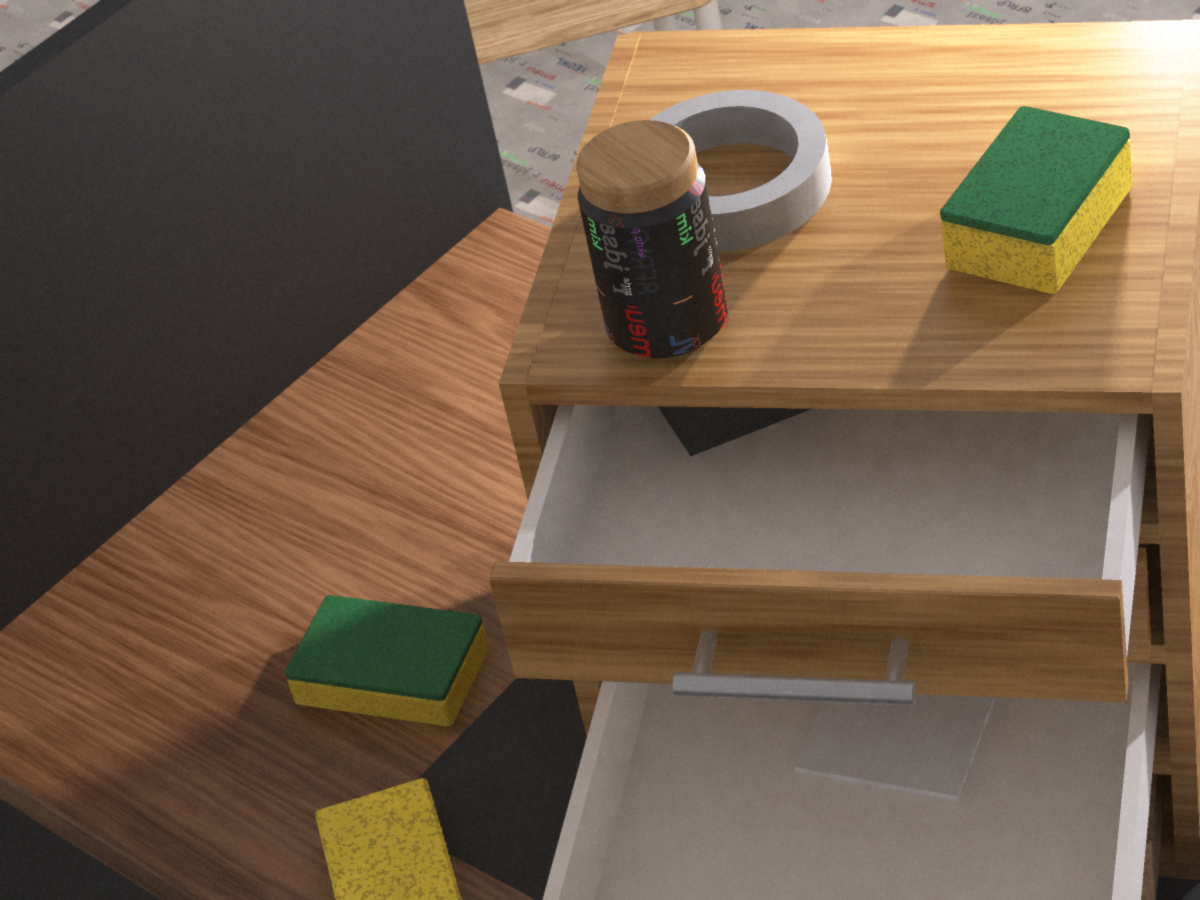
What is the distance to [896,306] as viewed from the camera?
139.5 cm

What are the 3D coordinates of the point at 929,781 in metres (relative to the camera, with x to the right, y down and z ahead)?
(0.170, 0.172, 1.494)

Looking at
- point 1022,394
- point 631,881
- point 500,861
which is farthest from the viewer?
point 500,861

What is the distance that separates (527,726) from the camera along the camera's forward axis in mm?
1712

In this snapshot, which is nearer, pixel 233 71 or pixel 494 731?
pixel 494 731

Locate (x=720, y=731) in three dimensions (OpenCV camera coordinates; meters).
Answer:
(0.065, 0.151, 1.548)

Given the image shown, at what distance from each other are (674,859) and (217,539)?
51.0cm

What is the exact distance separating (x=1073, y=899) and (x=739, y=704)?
0.224 meters

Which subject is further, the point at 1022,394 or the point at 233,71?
the point at 233,71

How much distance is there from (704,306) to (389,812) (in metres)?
0.417

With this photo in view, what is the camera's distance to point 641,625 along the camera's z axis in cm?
132.5

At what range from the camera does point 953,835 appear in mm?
1470

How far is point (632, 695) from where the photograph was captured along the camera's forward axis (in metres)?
1.545

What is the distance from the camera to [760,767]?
1525mm

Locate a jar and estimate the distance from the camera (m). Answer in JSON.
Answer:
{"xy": [651, 239], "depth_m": 1.339}

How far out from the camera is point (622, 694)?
1.524m

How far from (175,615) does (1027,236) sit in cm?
69.8

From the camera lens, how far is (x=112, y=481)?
6.176ft
